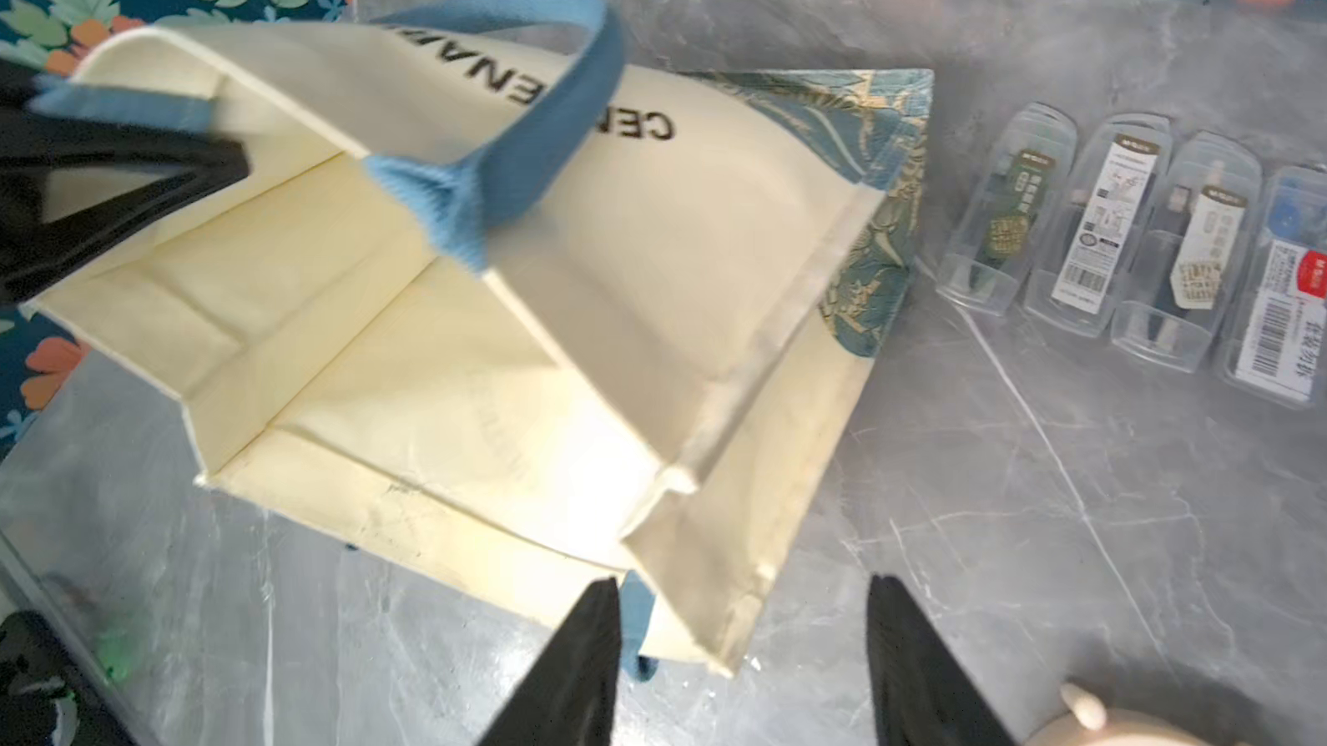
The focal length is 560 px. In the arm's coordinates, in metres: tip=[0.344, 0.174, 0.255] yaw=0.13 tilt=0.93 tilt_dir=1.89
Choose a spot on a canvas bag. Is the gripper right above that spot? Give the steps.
Canvas bag: at (688, 287)
Spot straight below the gripper: (828, 588)
Offset right in the image ≈ -0.019 m
Offset up in the image ≈ 0.075 m
Image right, in the arm's axes = (cos(yaw), sin(yaw)) = (cos(0.13), sin(0.13)) = (0.992, 0.130)
Image up, in the arm's axes = (-sin(yaw), cos(yaw)) = (-0.130, 0.992)
Move = offset right · image right + offset up · image up = -0.019 · (0.992, 0.130) + 0.075 · (-0.130, 0.992) = (-0.029, 0.072) m
Goal = tip + move = (0.344, 0.174) + (-0.029, 0.072) = (0.315, 0.246) m
Distance to move = √((-0.029)² + 0.072²) = 0.078 m
Lined up (within 0.02 m)? 0.078 ≥ 0.02, so no
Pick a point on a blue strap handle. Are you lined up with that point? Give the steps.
Blue strap handle: at (465, 196)
Spot straight below the gripper: (828, 588)
Offset right in the image ≈ -0.057 m
Offset up in the image ≈ 0.077 m
Image right, in the arm's axes = (cos(yaw), sin(yaw)) = (cos(0.13), sin(0.13)) = (0.992, 0.130)
Image up, in the arm's axes = (-sin(yaw), cos(yaw)) = (-0.130, 0.992)
Move = offset right · image right + offset up · image up = -0.057 · (0.992, 0.130) + 0.077 · (-0.130, 0.992) = (-0.067, 0.069) m
Goal = tip + move = (0.344, 0.174) + (-0.067, 0.069) = (0.277, 0.243) m
Distance to move = √((-0.067)² + 0.069²) = 0.096 m
Lined up (within 0.02 m)? 0.096 ≥ 0.02, so no
